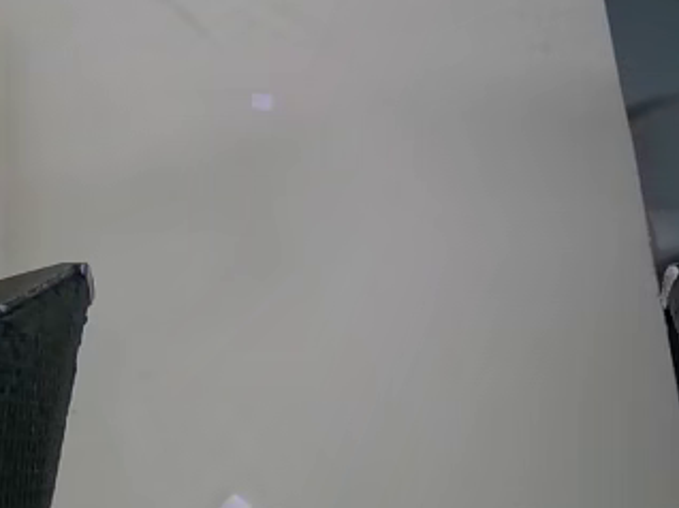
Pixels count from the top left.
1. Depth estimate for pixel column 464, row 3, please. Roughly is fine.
I'd estimate 9 in.
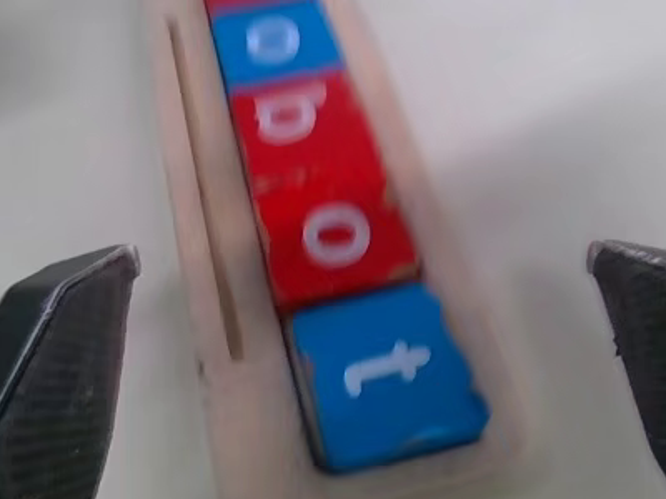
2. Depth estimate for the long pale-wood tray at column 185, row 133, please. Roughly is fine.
I'd estimate 6 in.
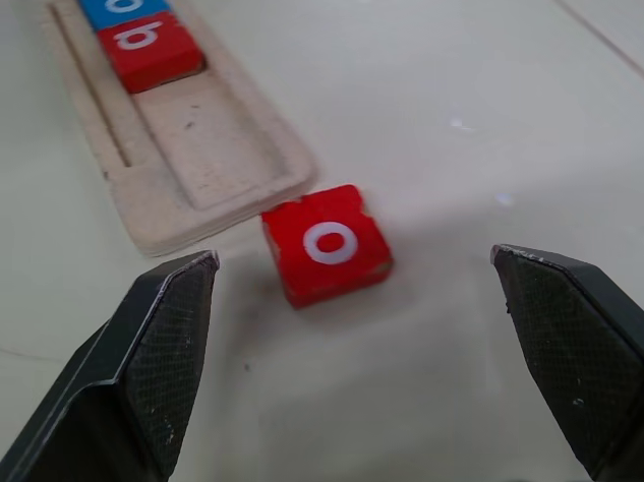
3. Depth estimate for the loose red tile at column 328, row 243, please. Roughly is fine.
I'd estimate 4 in.
